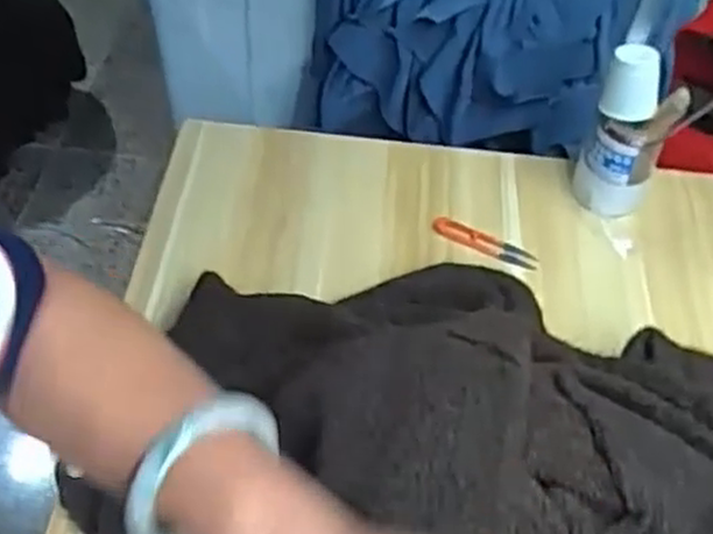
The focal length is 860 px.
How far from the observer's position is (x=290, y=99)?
4.688ft

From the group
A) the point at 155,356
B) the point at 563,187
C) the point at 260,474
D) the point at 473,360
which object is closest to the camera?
the point at 260,474

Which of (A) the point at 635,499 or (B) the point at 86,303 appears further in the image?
(A) the point at 635,499

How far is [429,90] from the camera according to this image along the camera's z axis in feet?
4.21

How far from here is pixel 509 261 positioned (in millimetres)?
937

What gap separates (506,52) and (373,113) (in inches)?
10.79

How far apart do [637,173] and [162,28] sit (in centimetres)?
83.1

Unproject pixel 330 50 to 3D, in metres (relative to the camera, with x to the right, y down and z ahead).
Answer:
(-0.040, -0.324, 1.306)

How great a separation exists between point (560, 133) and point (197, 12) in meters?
0.60

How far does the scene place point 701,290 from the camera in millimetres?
933

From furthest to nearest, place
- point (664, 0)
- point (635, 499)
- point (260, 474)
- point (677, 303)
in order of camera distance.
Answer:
point (664, 0) → point (677, 303) → point (635, 499) → point (260, 474)

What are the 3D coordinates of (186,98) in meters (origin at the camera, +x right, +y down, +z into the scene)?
(-0.291, -0.288, 1.480)

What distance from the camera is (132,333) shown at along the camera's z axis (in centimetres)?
37.1

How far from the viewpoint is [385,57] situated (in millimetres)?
1286

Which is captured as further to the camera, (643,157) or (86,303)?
(643,157)

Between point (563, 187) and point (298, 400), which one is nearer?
point (298, 400)

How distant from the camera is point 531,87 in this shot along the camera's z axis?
1266mm

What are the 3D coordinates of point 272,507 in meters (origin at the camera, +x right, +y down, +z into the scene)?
(-0.031, 0.088, 0.306)

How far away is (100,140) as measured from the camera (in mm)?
2025

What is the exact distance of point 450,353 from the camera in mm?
619

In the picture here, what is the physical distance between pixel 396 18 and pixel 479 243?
1.412ft

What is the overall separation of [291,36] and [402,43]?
205 millimetres

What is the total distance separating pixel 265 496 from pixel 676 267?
2.457 feet
